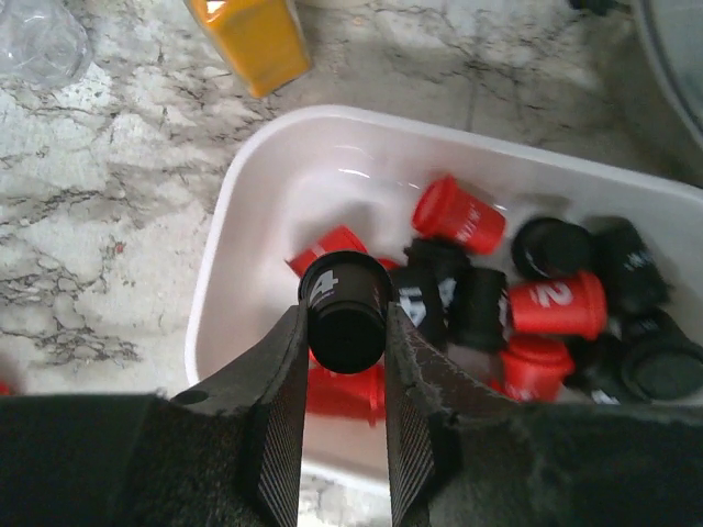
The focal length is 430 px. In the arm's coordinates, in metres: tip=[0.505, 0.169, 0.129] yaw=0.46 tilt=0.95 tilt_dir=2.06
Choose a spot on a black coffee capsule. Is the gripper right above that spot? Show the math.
Black coffee capsule: at (347, 288)
Going straight down, the gripper lands at: (337, 318)
Gap right in the image ≈ 0.004 m
Gap up in the image ≈ 0.010 m
Image right, in the arm's axes = (cos(yaw), sin(yaw)) = (cos(0.46), sin(0.46)) = (0.896, 0.444)
Image up, in the arm's axes = (-sin(yaw), cos(yaw)) = (-0.444, 0.896)
Move = gap right × image right + gap up × image up = 0.004 × (0.896, 0.444) + 0.010 × (-0.444, 0.896) = (-0.001, 0.011) m
Target = tip + move = (0.505, 0.169) + (-0.001, 0.011) = (0.504, 0.180) m
Distance to move = √((-0.001)² + 0.011²) = 0.011 m
Lined up (within 0.02 m)? 0.011 < 0.02, so yes
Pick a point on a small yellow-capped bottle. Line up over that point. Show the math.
Small yellow-capped bottle: at (255, 33)
Going straight down, the gripper lands at: (337, 318)
Gap right in the image ≈ -0.040 m
Gap up in the image ≈ 0.128 m
Image right, in the arm's axes = (cos(yaw), sin(yaw)) = (cos(0.46), sin(0.46)) = (0.896, 0.444)
Image up, in the arm's axes = (-sin(yaw), cos(yaw)) = (-0.444, 0.896)
Move = gap right × image right + gap up × image up = -0.040 × (0.896, 0.444) + 0.128 × (-0.444, 0.896) = (-0.093, 0.097) m
Target = tip + move = (0.505, 0.169) + (-0.093, 0.097) = (0.412, 0.266) m
Distance to move = √((-0.093)² + 0.097²) = 0.134 m
Already lined up (within 0.02 m)? 0.134 ≥ 0.02, so no
